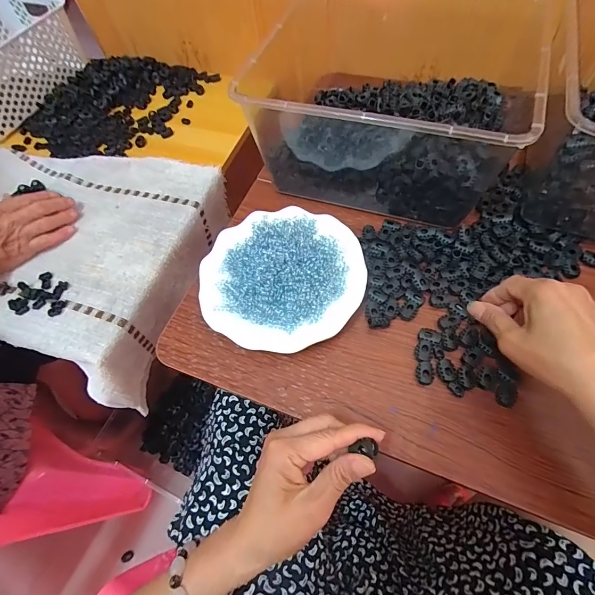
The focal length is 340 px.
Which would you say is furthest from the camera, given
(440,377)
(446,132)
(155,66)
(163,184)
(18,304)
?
(155,66)

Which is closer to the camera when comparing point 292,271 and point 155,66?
point 292,271

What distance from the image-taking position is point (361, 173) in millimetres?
395

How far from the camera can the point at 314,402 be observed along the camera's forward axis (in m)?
0.34

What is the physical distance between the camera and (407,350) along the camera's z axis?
356mm

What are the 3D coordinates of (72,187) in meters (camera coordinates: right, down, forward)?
(-0.357, -0.174, 0.538)

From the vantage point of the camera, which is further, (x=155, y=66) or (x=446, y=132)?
(x=155, y=66)

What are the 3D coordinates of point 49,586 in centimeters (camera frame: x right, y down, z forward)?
(-50.9, 59.3, 69.7)

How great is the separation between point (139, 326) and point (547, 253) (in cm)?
50.5

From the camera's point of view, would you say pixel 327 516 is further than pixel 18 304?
No

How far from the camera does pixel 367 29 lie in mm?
544

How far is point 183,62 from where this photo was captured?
2.197ft

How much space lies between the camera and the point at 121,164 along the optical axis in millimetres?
545

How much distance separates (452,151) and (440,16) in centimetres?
26.1

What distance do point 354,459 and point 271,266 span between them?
0.21m

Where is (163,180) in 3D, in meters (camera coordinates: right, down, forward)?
(-0.212, -0.185, 0.537)

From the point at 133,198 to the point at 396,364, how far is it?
0.46 metres

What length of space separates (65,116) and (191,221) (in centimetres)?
36.9

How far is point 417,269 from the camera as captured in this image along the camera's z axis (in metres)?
0.39

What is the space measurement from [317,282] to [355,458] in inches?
7.20

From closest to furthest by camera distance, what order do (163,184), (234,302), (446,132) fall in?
1. (446,132)
2. (234,302)
3. (163,184)

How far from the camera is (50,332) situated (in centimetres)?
42.7

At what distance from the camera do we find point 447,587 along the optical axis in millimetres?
389
